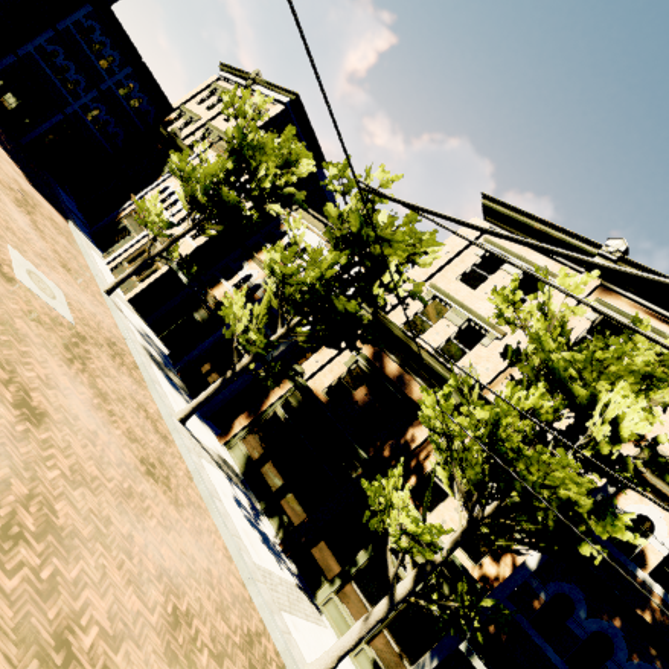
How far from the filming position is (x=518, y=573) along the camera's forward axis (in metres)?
12.8

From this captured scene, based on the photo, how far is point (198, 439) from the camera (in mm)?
16029

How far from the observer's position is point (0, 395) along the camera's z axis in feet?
23.8

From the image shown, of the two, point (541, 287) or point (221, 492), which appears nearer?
point (541, 287)

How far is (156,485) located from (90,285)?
37.1 ft

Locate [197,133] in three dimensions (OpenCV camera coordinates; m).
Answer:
(-9.32, -13.69, 32.00)

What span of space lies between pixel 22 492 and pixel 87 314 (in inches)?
401

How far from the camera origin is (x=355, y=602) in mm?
14408

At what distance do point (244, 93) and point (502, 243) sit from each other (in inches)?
463

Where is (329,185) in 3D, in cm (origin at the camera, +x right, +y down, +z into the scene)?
(-17, -490, 1570)

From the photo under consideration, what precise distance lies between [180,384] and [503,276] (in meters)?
13.5

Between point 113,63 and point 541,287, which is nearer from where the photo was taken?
point 541,287

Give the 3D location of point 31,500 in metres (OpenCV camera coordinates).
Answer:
(-3.92, 2.13, 6.21)

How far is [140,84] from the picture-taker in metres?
32.7

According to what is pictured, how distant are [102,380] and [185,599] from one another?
20.0 feet

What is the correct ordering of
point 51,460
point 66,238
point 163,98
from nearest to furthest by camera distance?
point 51,460 < point 66,238 < point 163,98

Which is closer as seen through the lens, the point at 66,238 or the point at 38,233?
the point at 38,233

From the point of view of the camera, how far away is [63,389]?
374 inches

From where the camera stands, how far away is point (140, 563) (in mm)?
7618

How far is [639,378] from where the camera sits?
969 centimetres

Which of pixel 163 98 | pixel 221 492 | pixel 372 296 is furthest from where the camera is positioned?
pixel 163 98

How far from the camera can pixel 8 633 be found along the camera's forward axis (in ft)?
15.0

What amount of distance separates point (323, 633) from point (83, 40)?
35053 millimetres
